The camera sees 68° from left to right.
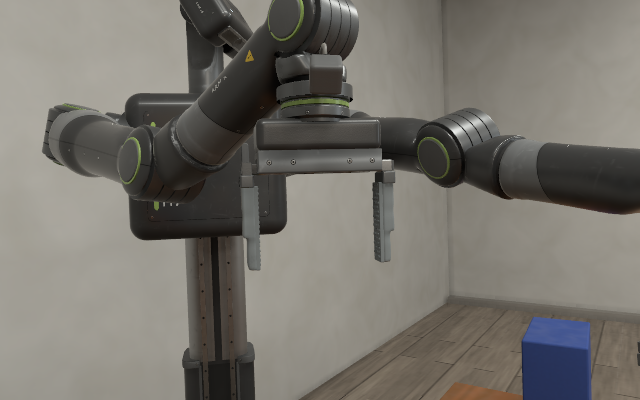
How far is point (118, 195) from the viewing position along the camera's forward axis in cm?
194.0

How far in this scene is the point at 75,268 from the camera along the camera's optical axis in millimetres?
1788

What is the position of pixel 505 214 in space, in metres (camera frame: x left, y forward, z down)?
(-1.901, 4.895, 0.149)

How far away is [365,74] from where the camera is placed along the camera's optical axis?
371.2 centimetres

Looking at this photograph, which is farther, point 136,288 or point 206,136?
point 136,288

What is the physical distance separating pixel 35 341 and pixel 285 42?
5.582 ft

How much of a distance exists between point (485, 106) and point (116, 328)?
13.872 ft

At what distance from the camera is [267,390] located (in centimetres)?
269.2

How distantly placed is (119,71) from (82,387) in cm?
124.4

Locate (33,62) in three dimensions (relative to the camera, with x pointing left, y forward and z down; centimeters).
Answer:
(100.4, 167.4, -48.2)

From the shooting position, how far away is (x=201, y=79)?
0.918m

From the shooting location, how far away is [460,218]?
5155 mm

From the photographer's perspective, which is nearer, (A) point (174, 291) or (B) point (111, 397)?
(B) point (111, 397)

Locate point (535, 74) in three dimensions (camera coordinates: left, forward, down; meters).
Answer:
(-2.113, 4.683, -1.231)

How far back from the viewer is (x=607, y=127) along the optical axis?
14.327 feet

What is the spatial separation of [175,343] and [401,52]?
320.9 centimetres

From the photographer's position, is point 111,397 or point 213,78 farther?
point 111,397

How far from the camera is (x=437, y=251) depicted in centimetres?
497.1

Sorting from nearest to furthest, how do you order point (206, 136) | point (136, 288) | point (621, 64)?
point (206, 136) < point (136, 288) < point (621, 64)

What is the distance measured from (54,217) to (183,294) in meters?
0.692

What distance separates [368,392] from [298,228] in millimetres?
1122

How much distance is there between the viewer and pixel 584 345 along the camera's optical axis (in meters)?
0.855

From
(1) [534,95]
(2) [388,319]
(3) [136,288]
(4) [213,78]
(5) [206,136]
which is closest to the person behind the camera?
(5) [206,136]
